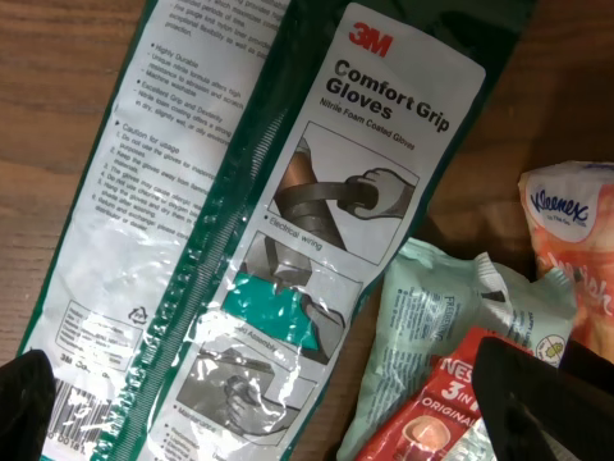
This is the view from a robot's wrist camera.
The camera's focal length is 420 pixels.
Operator: Given the gripper's current pointing direction, how far ahead of the fingertips is the printed pack at (362, 192)?
Robot: About 80 millimeters, forward only.
Operator: how far to the Kleenex pack at (599, 256) from gripper tips in each direction
Robot: To get to the Kleenex pack at (599, 256): 123 millimeters to the right, 1 millimeter up and 58 millimeters forward.
Operator: How far must the arm move sideways so the gripper is aligned with the barcode at (86, 416)?
Robot: Something like 77 millimeters to the left.
Operator: How far do I need to slide sideways to line up with the pale green pouch at (450, 334)?
Robot: Close to 79 millimeters to the right.
Operator: find the forward offset of the barcode at (86, 416) from the fingertips along the approach axis
Robot: 63 millimeters forward.
Operator: To grab the printed pack at (362, 192), do I steer left or right?
Robot: Going by the photo, right.
